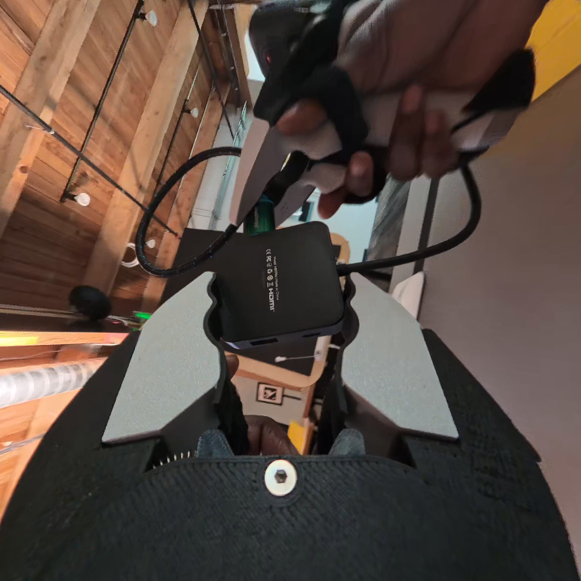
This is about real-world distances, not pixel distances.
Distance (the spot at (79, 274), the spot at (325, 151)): 12.3ft.
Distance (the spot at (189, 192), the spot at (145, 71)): 5.5ft.
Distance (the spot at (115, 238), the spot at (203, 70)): 11.3ft.
